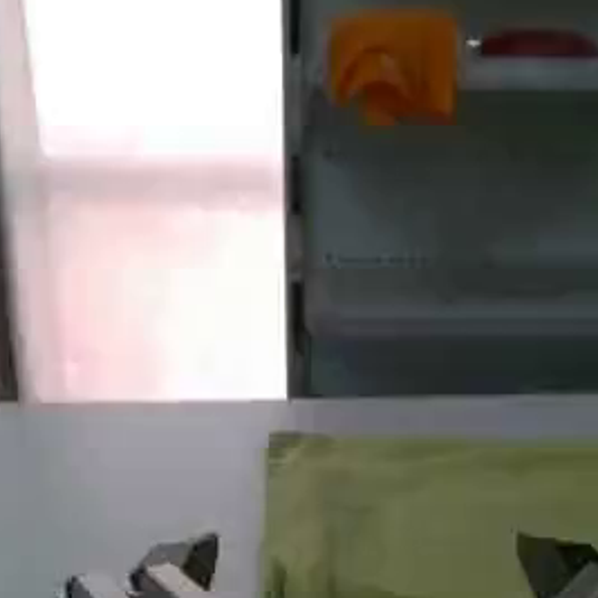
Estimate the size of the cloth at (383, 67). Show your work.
True size: about 17.6 cm
Edge pixels: (330, 67), (455, 67)
Size in the image = 455 - 330 = 125 px
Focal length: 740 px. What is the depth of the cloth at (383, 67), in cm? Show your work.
Distance from the camera = focal length * true size / size in the image = 740 * 17.6 / 125 = 104.2 cm
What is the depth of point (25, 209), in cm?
166.2
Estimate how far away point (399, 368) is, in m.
1.523
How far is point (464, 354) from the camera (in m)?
1.525
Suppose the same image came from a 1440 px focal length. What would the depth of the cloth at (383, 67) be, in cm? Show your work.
Distance from the camera = focal length * true size / size in the image = 1440 * 17.6 / 125 = 202.8 cm
